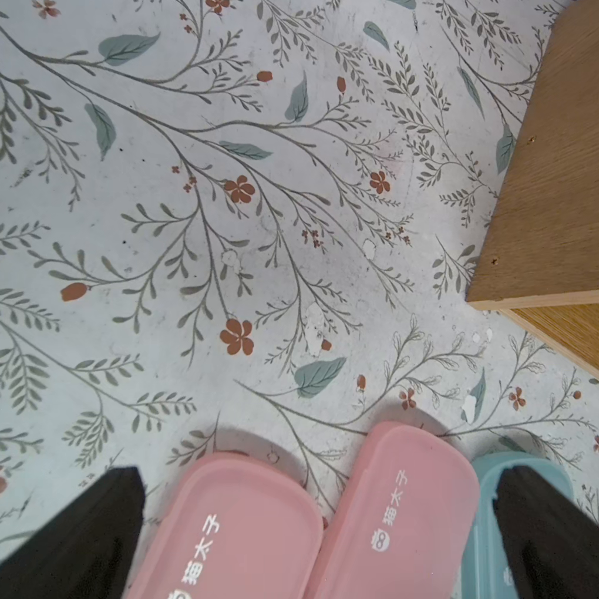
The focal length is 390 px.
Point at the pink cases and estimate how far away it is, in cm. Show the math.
Pixel: (232, 538)
Opposite edges: (158, 526), (305, 589)
Span in pixels = sqrt((305 - 158)**2 + (589 - 526)**2) = 160 px
Physical span ~ 7.4 cm
Depth = focal length * physical span / span in pixels = 390 * 7.4 / 160 = 18.0 cm
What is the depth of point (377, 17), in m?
0.27
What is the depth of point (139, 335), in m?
0.19
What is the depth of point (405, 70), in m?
0.27
